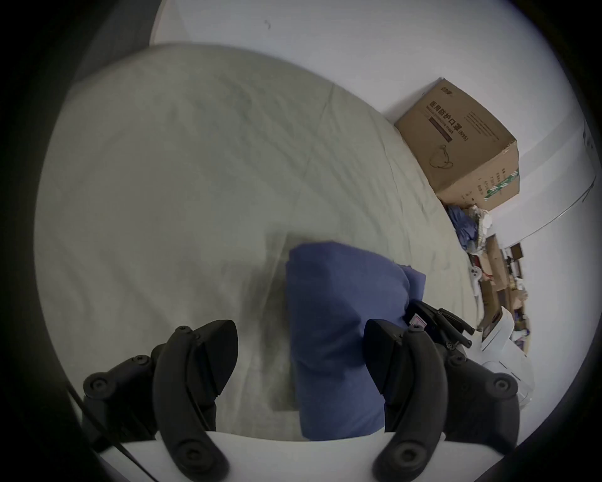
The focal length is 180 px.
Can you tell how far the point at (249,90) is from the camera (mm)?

268 millimetres

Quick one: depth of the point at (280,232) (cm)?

17.4 centimetres

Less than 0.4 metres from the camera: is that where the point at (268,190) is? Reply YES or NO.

YES

